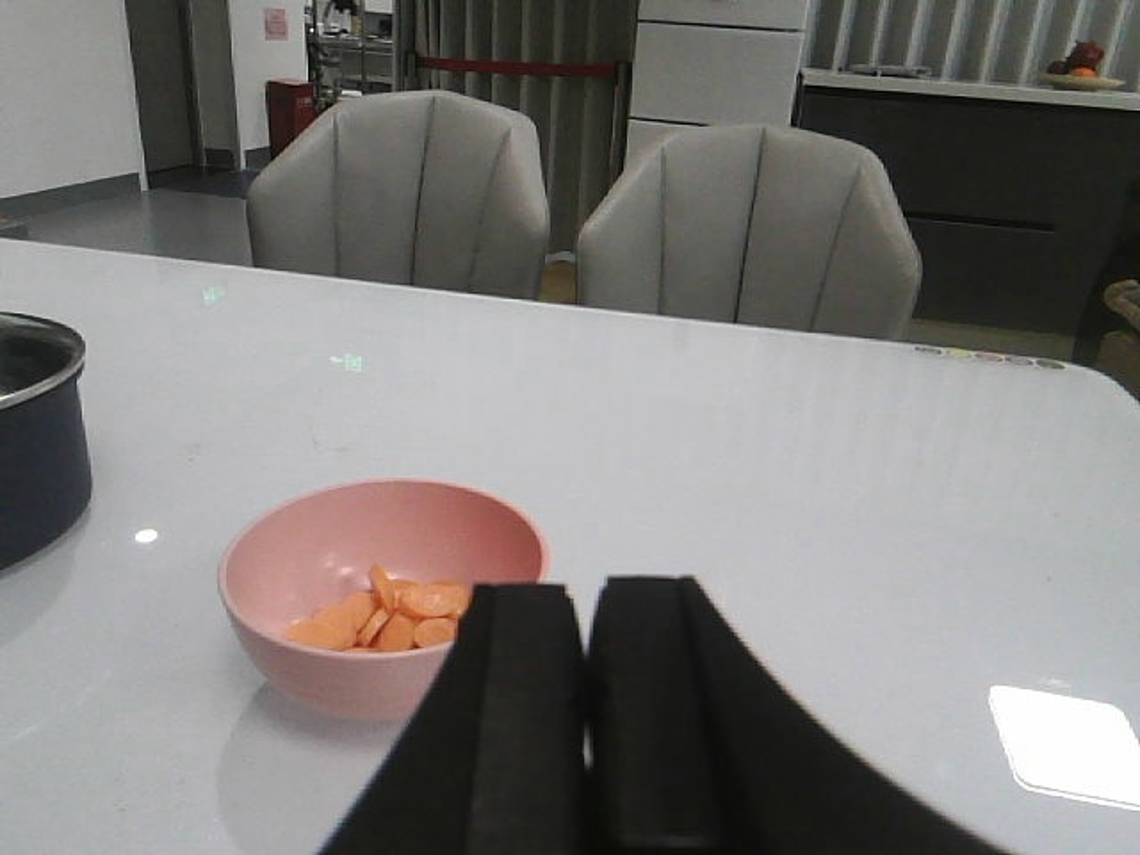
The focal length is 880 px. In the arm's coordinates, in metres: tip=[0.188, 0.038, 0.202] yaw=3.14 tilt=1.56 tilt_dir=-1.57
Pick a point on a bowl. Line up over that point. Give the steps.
Bowl: pixel (366, 597)
Spot straight below the gripper: (586, 647)
Gap right in the picture ≈ -0.096 m
Gap up in the picture ≈ 0.255 m
Picture right, in the arm's axes = (cos(yaw), sin(yaw)) = (cos(3.14), sin(3.14)) = (-1.000, 0.002)
Picture up, in the arm's axes = (-sin(yaw), cos(yaw)) = (-0.002, -1.000)
Move = gap right × picture right + gap up × picture up = -0.096 × (-1.000, 0.002) + 0.255 × (-0.002, -1.000) = (0.095, -0.255) m
Target = tip + move = (0.188, 0.038) + (0.095, -0.255) = (0.283, -0.217) m
Distance to move = √(0.095² + (-0.255)²) = 0.272 m
Lined up before the move (within 0.02 m)? 0.272 ≥ 0.02, so no
